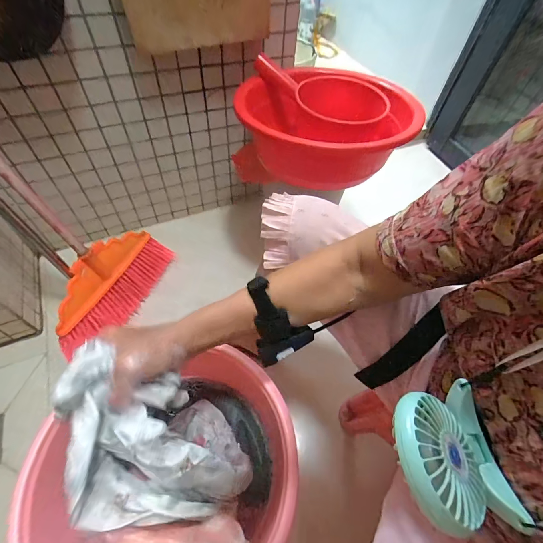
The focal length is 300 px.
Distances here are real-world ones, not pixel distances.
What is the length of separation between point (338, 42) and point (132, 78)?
2084 mm

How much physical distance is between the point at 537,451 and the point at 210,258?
2.666 ft

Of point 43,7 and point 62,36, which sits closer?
point 43,7

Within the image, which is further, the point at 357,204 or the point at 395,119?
the point at 357,204

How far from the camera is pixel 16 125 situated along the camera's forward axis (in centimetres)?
62.6

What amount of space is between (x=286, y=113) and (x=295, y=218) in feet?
1.618

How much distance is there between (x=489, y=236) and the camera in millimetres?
212

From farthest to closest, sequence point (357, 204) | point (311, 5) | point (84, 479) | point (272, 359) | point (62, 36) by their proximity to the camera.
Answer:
point (311, 5)
point (357, 204)
point (62, 36)
point (272, 359)
point (84, 479)

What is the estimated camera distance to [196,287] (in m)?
0.888

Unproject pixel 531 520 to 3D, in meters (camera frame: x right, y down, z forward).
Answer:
(0.167, 0.159, 0.193)

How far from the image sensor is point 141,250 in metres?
0.797

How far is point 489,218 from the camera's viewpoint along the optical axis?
211 mm

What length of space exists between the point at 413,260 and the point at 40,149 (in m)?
0.814

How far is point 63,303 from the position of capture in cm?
65.2

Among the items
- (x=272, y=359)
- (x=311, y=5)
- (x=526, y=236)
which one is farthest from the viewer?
(x=311, y=5)

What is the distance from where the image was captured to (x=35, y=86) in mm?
591

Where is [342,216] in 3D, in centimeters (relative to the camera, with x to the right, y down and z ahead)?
(8.9, -6.9, 37.7)

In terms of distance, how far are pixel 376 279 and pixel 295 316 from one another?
0.308 feet

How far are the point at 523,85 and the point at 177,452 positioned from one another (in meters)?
1.465

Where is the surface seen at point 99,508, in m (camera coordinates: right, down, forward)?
(-0.148, 0.204, 0.259)

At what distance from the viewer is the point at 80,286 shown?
0.666 m

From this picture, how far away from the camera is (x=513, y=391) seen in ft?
0.711
